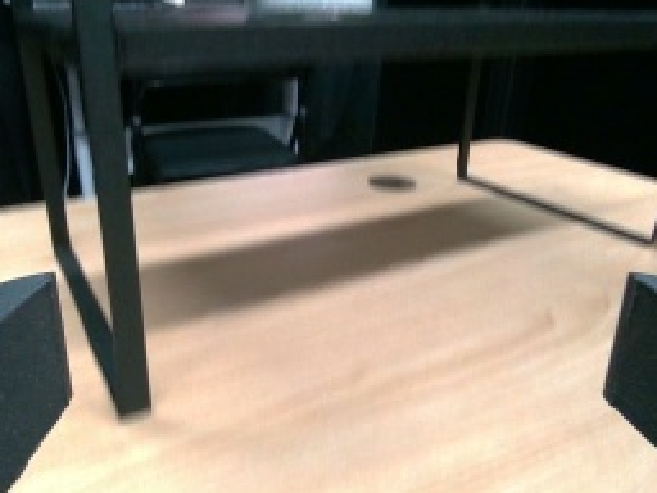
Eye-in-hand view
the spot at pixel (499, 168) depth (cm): 65.6
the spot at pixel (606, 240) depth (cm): 47.4
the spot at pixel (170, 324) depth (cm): 32.0
